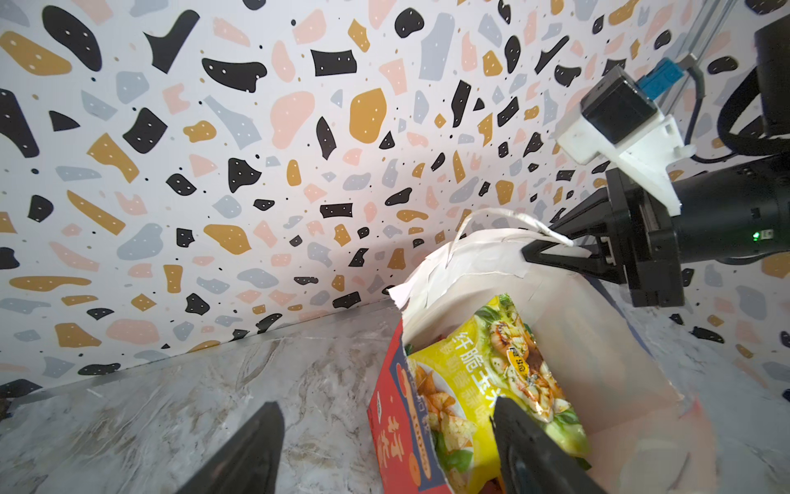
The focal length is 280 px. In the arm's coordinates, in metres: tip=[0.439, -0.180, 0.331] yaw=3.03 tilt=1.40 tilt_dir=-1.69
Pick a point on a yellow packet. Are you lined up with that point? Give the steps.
Yellow packet: pixel (492, 367)
Where the gripper would land, going straight down: below the picture
Offset right in the picture ≈ 0.101 m
Offset up in the picture ≈ 0.103 m
Picture right, in the arm's axes = (cos(yaw), sin(yaw)) = (cos(3.03), sin(3.03)) = (-0.994, 0.111)
Picture up, in the arm's axes = (-sin(yaw), cos(yaw)) = (-0.111, -0.994)
Move = offset right · picture right + offset up · picture up = 0.101 · (-0.994, 0.111) + 0.103 · (-0.111, -0.994) = (-0.112, -0.091) m
Target = tip + move = (0.439, -0.180) + (-0.112, -0.091) = (0.327, -0.271) m
Distance to move = √((-0.112)² + (-0.091)²) = 0.144 m
Lined up (within 0.02 m)? 0.144 ≥ 0.02, so no
